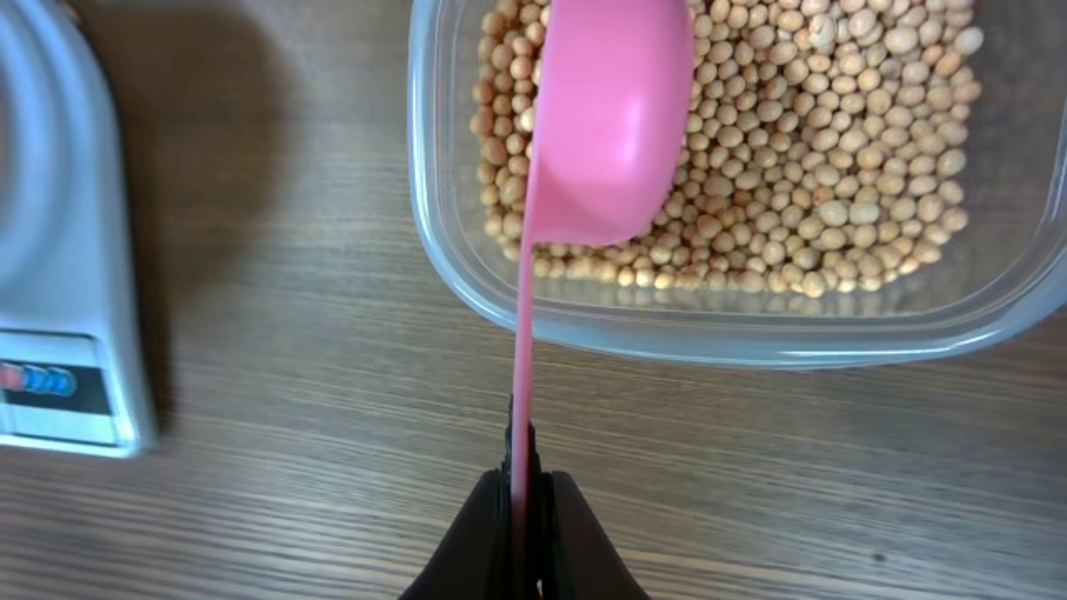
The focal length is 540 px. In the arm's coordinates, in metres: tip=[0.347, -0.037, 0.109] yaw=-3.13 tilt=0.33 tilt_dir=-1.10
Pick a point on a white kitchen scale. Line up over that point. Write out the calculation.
White kitchen scale: at (75, 407)
Going straight down, the gripper lands at: (575, 347)
Gap right in the image ≈ -0.227 m
Gap up in the image ≈ -0.036 m
Image right, in the arm's axes = (cos(yaw), sin(yaw)) = (cos(-3.13), sin(-3.13)) = (-1.000, -0.012)
Image up, in the arm's axes = (-sin(yaw), cos(yaw)) = (0.012, -1.000)
Move = gap right × image right + gap up × image up = -0.227 × (-1.000, -0.012) + (-0.036) × (0.012, -1.000) = (0.227, 0.039) m
Target = tip + move = (0.347, -0.037) + (0.227, 0.039) = (0.574, 0.002) m
Length of the move = √(0.227² + 0.039²) = 0.230 m
Already lined up (within 0.02 m)? 0.230 ≥ 0.02, so no
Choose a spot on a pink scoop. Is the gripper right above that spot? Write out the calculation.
Pink scoop: at (617, 59)
Going straight down, the gripper lands at: (575, 347)
Gap right in the image ≈ 0.014 m
Gap up in the image ≈ 0.082 m
Image right, in the arm's axes = (cos(yaw), sin(yaw)) = (cos(-3.13), sin(-3.13)) = (-1.000, -0.012)
Image up, in the arm's axes = (-sin(yaw), cos(yaw)) = (0.012, -1.000)
Move = gap right × image right + gap up × image up = 0.014 × (-1.000, -0.012) + 0.082 × (0.012, -1.000) = (-0.013, -0.082) m
Target = tip + move = (0.347, -0.037) + (-0.013, -0.082) = (0.334, -0.119) m
Length of the move = √((-0.013)² + (-0.082)²) = 0.083 m
Lined up (within 0.02 m)? 0.083 ≥ 0.02, so no
